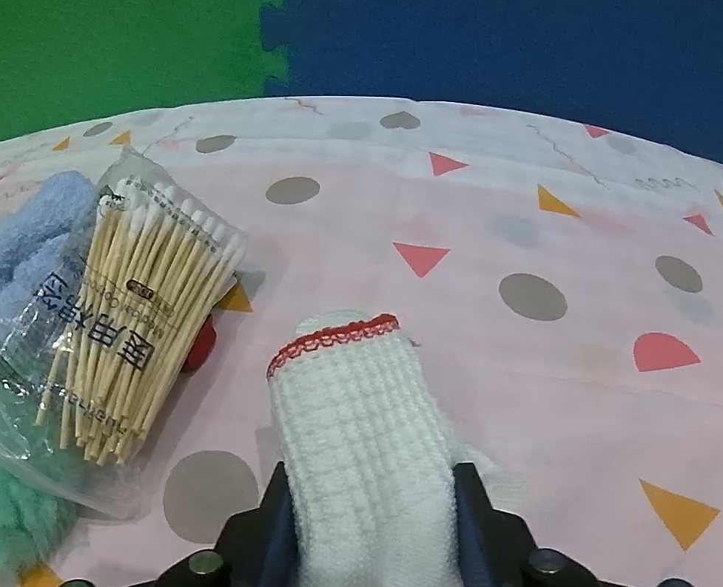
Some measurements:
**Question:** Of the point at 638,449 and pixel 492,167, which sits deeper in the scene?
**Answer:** Pixel 492,167

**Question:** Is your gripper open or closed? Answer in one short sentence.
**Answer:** My gripper is partly open, with its fingers apart on either side of a white knitted item.

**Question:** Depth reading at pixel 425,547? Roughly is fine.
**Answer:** 9 centimetres

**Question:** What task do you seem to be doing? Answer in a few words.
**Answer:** Picking up or placing a white knitted item

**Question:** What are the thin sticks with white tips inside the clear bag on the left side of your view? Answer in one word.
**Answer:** Swabs

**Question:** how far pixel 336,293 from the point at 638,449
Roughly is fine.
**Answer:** 14 centimetres

